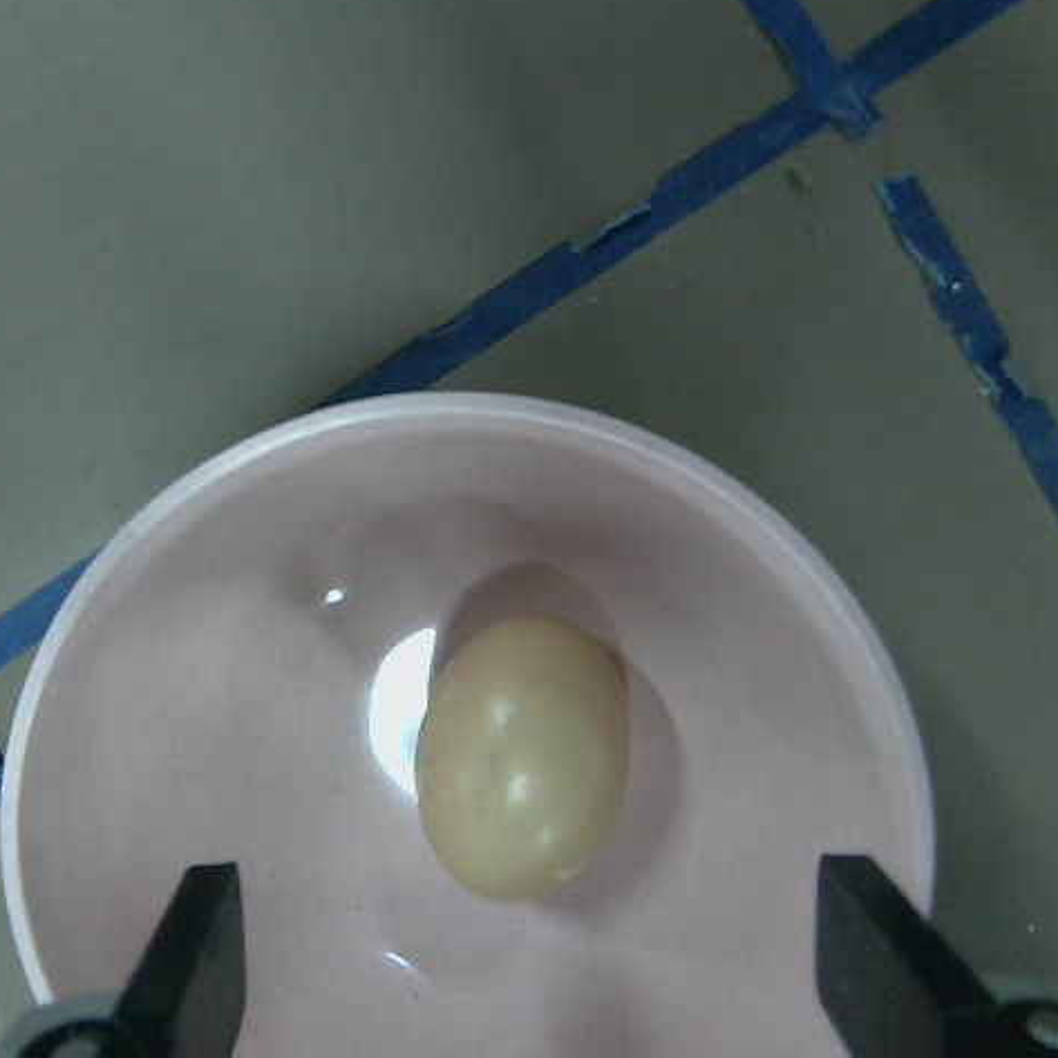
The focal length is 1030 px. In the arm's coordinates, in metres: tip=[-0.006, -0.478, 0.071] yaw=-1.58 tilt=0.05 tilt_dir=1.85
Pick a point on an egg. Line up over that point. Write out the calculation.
Egg: at (522, 743)
Going straight down, the gripper lands at: (517, 816)
Offset right in the picture ≈ 0.001 m
Offset up in the picture ≈ 0.013 m
Picture right, in the arm's axes = (cos(yaw), sin(yaw)) = (cos(-1.58), sin(-1.58)) = (-0.009, -1.000)
Picture up, in the arm's axes = (-sin(yaw), cos(yaw)) = (1.000, -0.009)
Move = offset right × picture right + offset up × picture up = 0.001 × (-0.009, -1.000) + 0.013 × (1.000, -0.009) = (0.013, -0.001) m
Target = tip + move = (-0.006, -0.478) + (0.013, -0.001) = (0.007, -0.479) m
Distance to move = √(0.013² + (-0.001)²) = 0.013 m
Lined up already (within 0.02 m)? 0.013 < 0.02, so yes
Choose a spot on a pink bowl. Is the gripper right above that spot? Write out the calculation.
Pink bowl: at (224, 694)
Going straight down, the gripper lands at: (517, 816)
Offset right in the picture ≈ -0.059 m
Offset up in the picture ≈ 0.017 m
Picture right, in the arm's axes = (cos(yaw), sin(yaw)) = (cos(-1.58), sin(-1.58)) = (-0.009, -1.000)
Picture up, in the arm's axes = (-sin(yaw), cos(yaw)) = (1.000, -0.009)
Move = offset right × picture right + offset up × picture up = -0.059 × (-0.009, -1.000) + 0.017 × (1.000, -0.009) = (0.018, 0.059) m
Target = tip + move = (-0.006, -0.478) + (0.018, 0.059) = (0.012, -0.419) m
Distance to move = √(0.018² + 0.059²) = 0.062 m
Lined up (within 0.02 m)? 0.062 ≥ 0.02, so no
